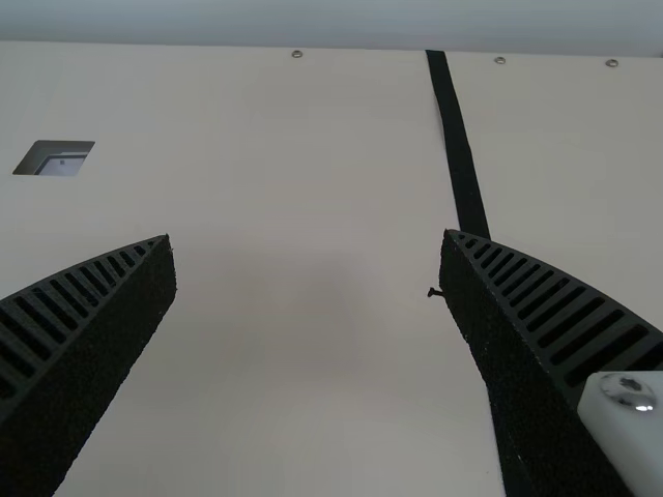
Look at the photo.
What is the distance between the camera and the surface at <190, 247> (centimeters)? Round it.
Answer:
Roughly 34 centimeters
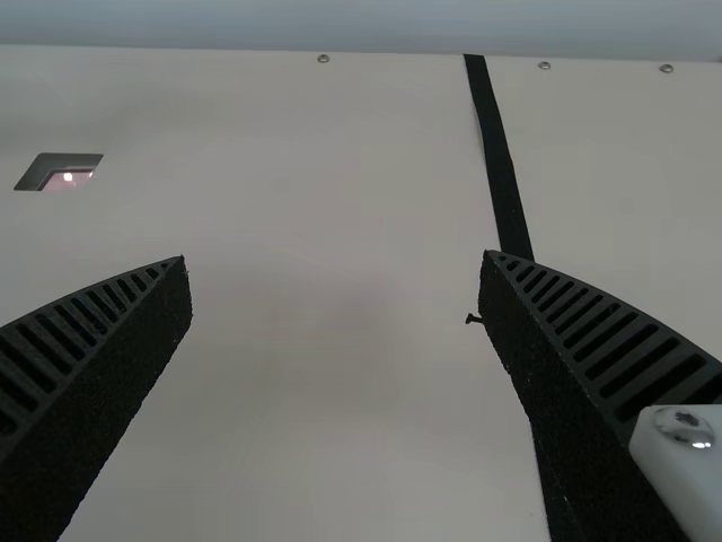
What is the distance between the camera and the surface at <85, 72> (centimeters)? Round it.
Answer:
Roughly 50 centimeters
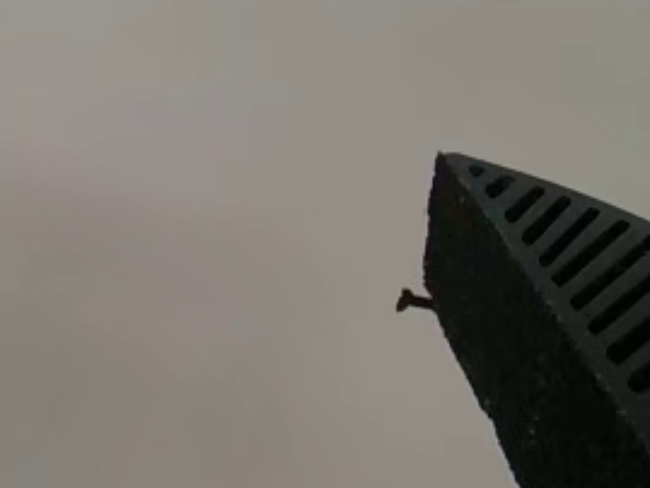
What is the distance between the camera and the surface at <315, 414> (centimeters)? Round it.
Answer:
Roughly 36 centimeters
